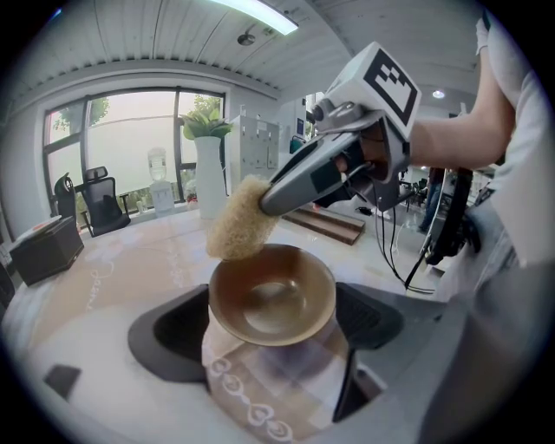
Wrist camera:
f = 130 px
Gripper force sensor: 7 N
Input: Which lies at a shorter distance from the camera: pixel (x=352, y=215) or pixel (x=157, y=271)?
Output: pixel (x=157, y=271)
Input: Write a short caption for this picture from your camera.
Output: Gripper holding a scrubber near a bowl
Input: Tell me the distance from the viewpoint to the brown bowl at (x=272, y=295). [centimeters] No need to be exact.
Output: 14 cm
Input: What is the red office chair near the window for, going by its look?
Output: It's for sitting on, but it's black, not red.
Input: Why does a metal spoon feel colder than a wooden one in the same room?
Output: Metal conducts heat away from your hand faster than wood does.
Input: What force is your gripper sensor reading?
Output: 7 N
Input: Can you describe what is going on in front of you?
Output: A person is using a hand-held gripper with a black-and-white marker on it to hold a tan, rough-textured scrubber next to a brown bowl. The bowl is above a table with a patterned cover, in front of the black jaws at the bottom of the view. Behind it are a white vase with green leaves, a black office chair and large windows.
